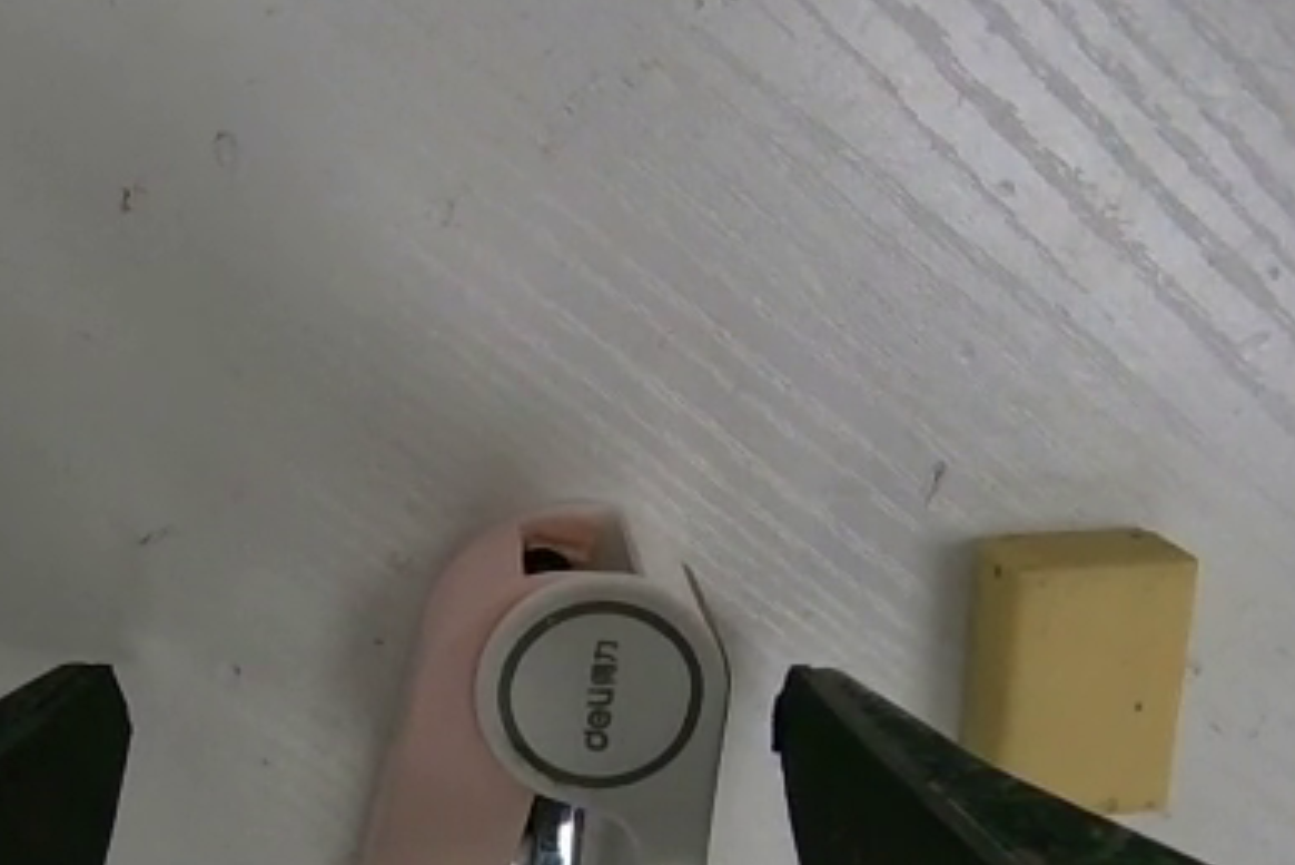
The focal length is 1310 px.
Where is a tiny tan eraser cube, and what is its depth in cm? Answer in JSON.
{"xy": [1079, 612], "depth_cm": 14.7}
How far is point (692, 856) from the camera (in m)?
0.14
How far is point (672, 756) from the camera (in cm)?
13.4
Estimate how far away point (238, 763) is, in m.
0.16
